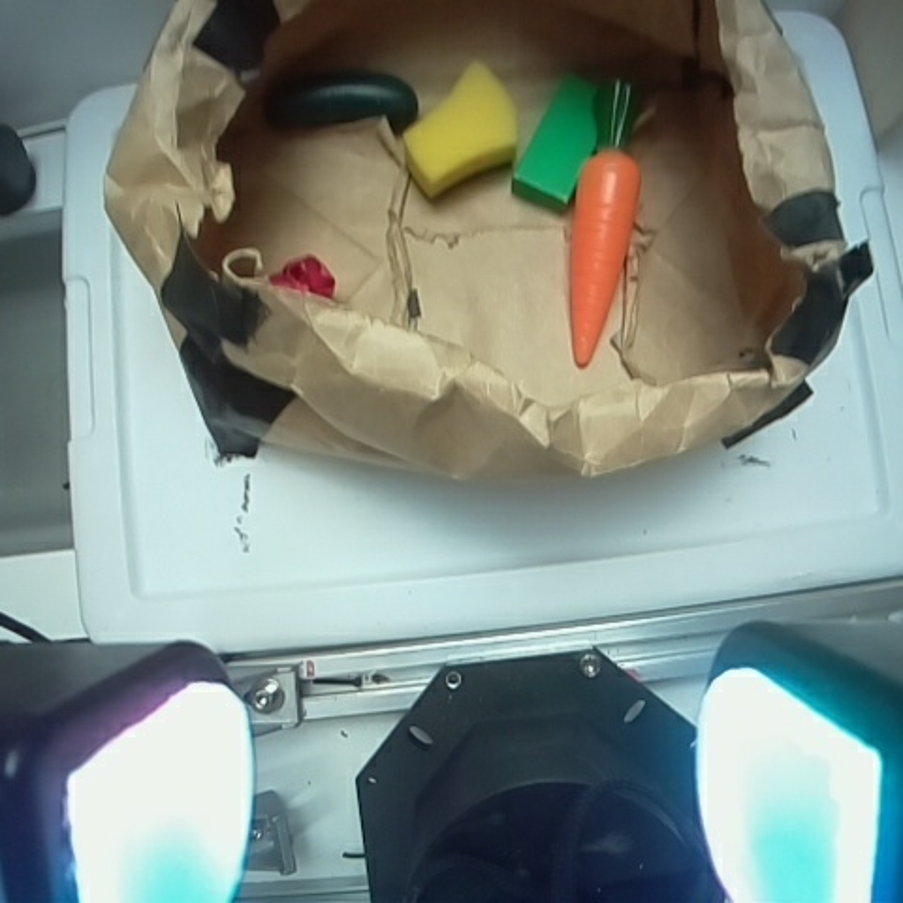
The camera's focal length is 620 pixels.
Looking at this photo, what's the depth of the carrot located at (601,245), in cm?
Somewhere near 26.6 centimetres.

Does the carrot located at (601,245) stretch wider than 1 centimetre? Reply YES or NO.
YES

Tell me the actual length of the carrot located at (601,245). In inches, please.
It measures roughly 4.8 inches.

